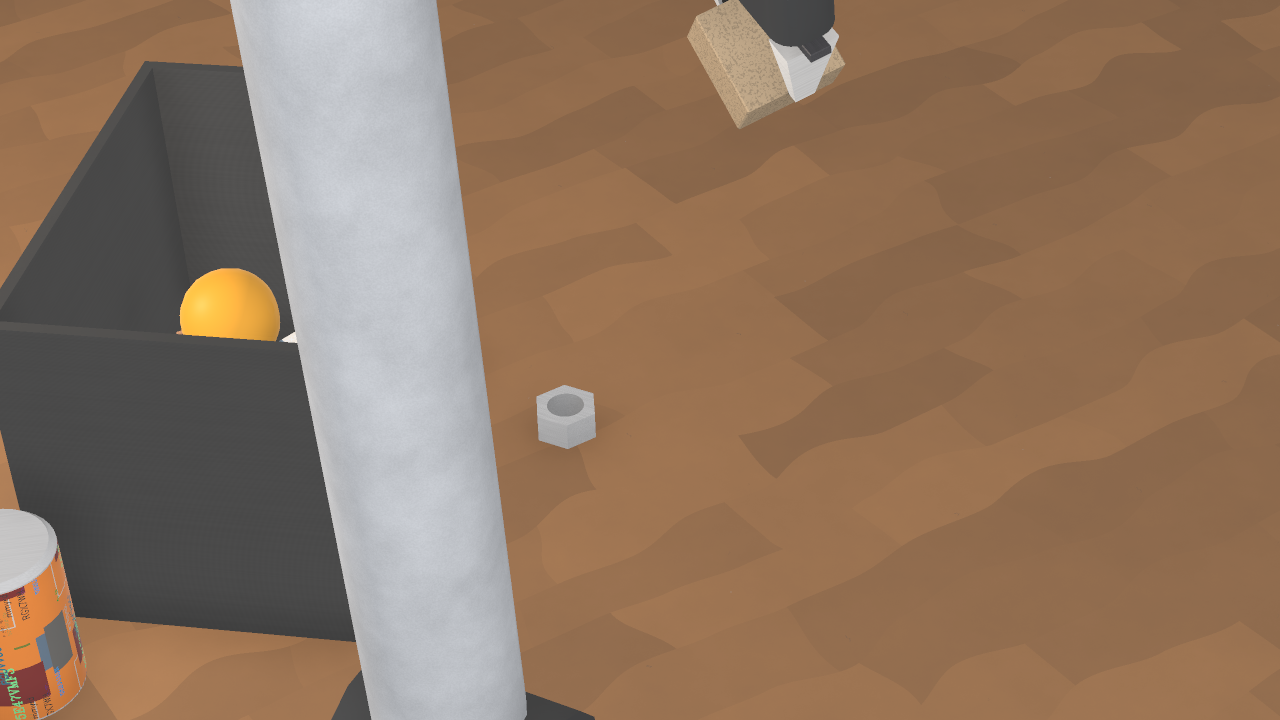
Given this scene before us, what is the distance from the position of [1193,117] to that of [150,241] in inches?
33.26

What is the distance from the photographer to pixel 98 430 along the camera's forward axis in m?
1.323

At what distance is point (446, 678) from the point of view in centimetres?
103.9

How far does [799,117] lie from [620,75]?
6.43 inches

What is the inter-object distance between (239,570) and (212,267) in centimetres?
31.0

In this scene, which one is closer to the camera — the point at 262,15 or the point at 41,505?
the point at 262,15

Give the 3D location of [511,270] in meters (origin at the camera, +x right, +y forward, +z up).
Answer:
(-0.095, 1.707, 0.066)

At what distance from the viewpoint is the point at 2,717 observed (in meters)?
1.339

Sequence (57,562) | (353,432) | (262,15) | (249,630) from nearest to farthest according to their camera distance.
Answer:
1. (262,15)
2. (353,432)
3. (57,562)
4. (249,630)

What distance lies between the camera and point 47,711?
1345mm

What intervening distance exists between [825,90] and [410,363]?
103.9cm

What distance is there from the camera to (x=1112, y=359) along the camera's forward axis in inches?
63.14

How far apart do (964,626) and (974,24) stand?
749 mm

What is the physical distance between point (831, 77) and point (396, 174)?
45.4cm

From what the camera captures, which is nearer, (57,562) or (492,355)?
(57,562)

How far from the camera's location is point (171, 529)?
1362mm

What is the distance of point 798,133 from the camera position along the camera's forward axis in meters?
1.851

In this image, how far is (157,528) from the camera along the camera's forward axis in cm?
136.4

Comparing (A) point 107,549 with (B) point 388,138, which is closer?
(B) point 388,138

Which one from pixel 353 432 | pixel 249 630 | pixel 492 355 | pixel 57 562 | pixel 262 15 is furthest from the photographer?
pixel 492 355

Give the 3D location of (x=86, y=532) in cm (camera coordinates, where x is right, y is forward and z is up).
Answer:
(-33.1, 137.5, -10.3)

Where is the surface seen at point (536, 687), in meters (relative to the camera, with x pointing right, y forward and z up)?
(-0.061, 1.363, -0.194)

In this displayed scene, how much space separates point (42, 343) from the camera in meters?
1.289
